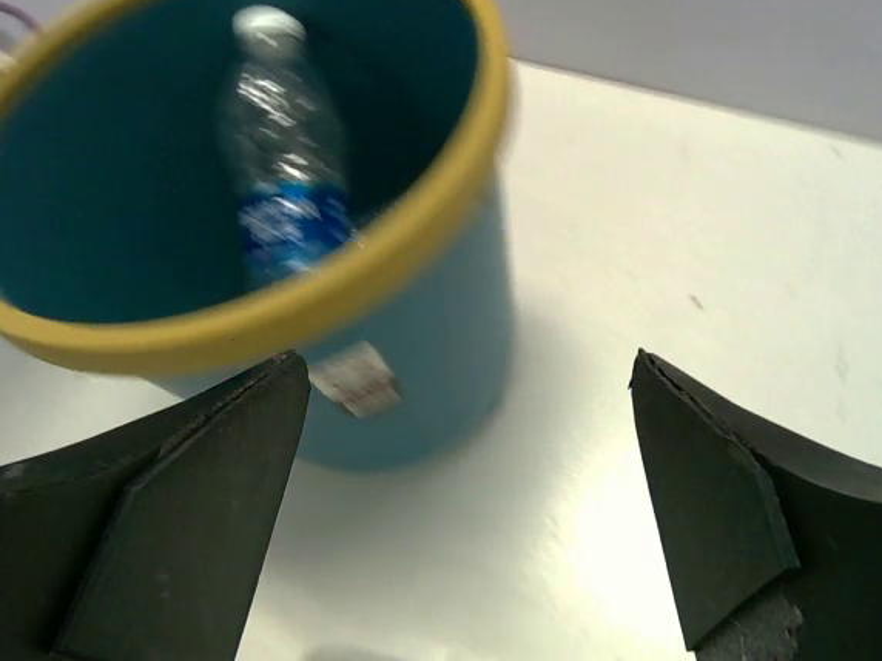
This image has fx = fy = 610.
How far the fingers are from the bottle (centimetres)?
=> about 22.3cm
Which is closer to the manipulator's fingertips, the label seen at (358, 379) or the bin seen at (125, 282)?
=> the label
